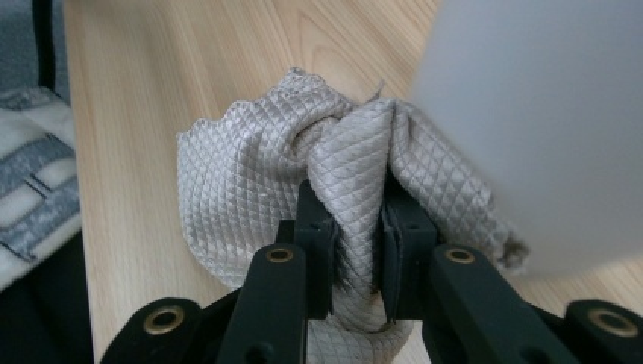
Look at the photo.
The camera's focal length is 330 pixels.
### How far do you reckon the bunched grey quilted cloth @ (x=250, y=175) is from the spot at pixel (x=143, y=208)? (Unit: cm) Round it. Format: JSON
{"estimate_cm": 7}

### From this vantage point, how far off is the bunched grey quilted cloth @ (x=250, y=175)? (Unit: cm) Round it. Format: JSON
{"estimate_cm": 9}

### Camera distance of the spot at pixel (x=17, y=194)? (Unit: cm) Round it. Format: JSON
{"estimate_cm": 17}

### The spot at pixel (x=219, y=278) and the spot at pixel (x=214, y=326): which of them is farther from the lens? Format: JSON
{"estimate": "spot at pixel (x=219, y=278)"}

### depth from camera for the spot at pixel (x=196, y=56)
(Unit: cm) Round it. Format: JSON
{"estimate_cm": 18}

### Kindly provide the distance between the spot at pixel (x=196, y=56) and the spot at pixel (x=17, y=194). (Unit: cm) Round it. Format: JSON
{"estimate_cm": 12}

